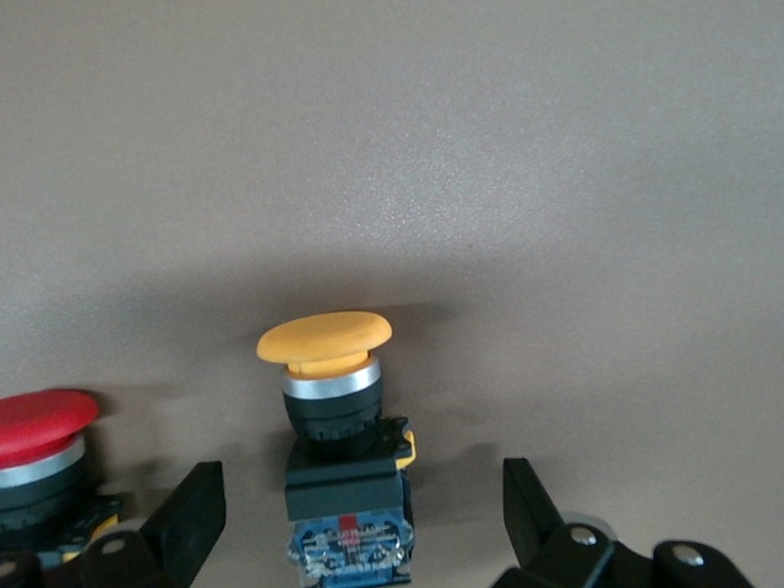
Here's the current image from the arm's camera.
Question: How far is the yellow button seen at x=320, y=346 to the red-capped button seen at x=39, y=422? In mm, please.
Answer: roughly 88 mm

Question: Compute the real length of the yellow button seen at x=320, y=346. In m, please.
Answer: About 0.039 m.

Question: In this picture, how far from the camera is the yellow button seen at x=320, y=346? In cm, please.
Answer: 13.8 cm from the camera.

